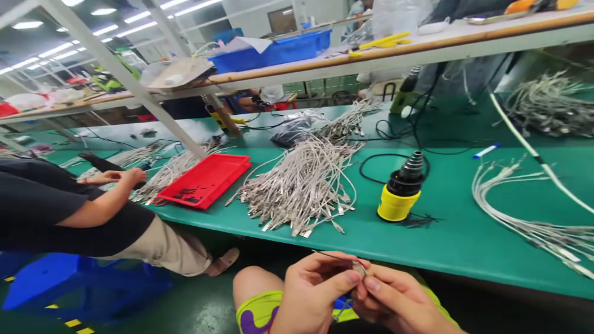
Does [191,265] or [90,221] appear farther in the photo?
[191,265]

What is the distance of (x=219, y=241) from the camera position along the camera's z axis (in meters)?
1.130

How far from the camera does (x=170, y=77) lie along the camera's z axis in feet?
2.100

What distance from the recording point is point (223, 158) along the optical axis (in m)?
0.867

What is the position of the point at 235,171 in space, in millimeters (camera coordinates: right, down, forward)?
(-272, 27, 814)

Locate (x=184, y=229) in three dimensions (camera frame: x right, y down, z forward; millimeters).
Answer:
(-566, 420, 880)

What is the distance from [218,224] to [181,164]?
0.561 m

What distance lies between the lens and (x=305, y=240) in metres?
0.510

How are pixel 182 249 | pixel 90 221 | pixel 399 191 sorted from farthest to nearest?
pixel 182 249, pixel 90 221, pixel 399 191

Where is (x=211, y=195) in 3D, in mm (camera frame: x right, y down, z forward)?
(-328, 147, 691)

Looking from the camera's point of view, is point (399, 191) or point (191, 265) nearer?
point (399, 191)

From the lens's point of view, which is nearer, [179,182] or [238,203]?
[238,203]

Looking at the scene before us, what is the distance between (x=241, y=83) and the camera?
0.584 m

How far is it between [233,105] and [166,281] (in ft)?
8.409

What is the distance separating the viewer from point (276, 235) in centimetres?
54.2

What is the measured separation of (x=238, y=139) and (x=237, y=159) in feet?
1.298

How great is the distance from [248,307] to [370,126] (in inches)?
43.04

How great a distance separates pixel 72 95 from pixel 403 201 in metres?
1.781

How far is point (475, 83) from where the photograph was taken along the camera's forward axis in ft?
3.309

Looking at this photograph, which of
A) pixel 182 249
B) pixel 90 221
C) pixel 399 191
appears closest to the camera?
pixel 399 191

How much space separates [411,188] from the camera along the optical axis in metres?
0.399

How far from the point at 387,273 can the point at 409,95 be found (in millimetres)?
1105

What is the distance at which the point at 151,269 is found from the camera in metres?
1.094
